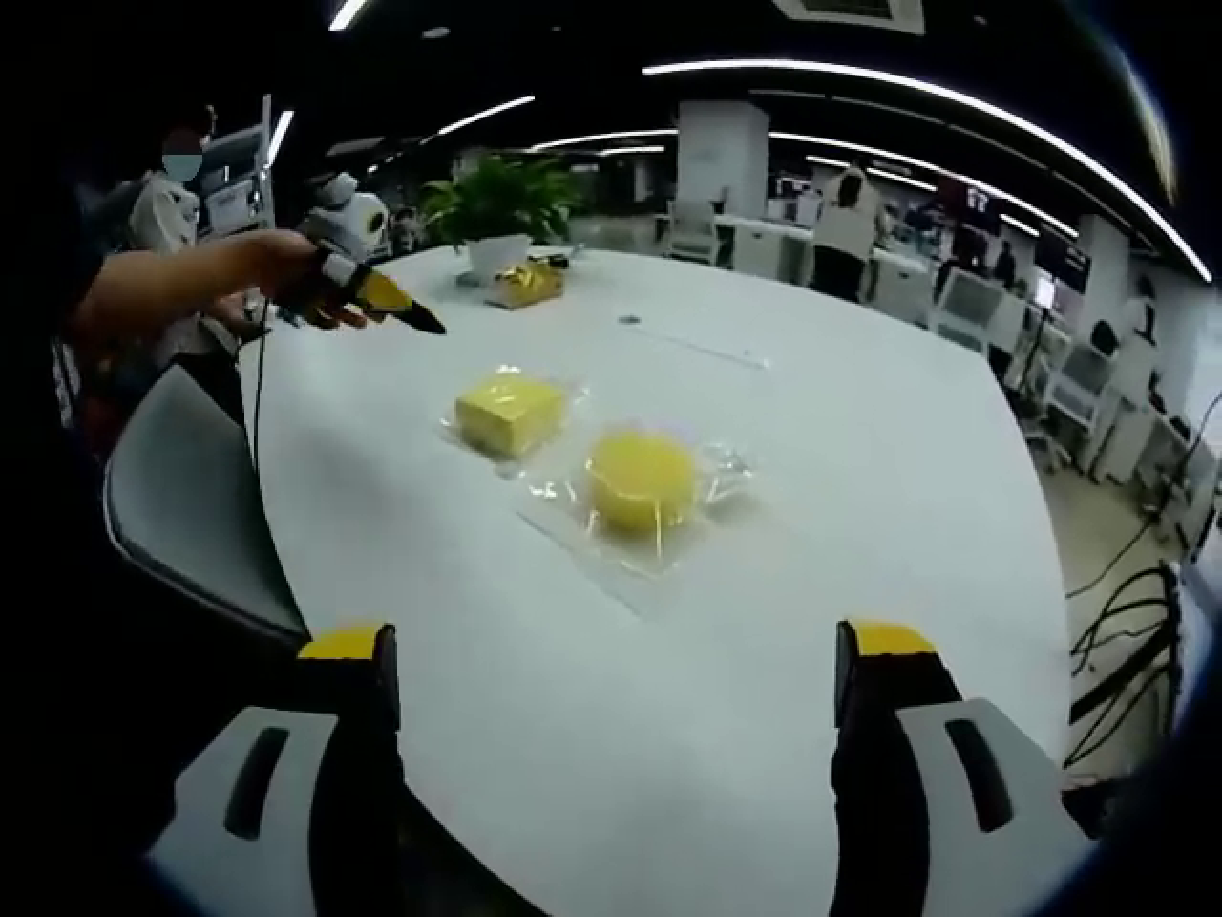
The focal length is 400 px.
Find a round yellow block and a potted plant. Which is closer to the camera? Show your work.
Round yellow block: pixel (642, 472), depth ≈ 28.1 cm
Potted plant: pixel (506, 205), depth ≈ 73.7 cm
Compare the depths: 28.1 < 73.7
Closer to the camera: round yellow block
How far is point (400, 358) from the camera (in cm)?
56.6
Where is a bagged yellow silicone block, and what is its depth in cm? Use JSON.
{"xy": [510, 411], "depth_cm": 34.5}
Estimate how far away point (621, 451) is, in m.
0.30
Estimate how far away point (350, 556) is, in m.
0.26
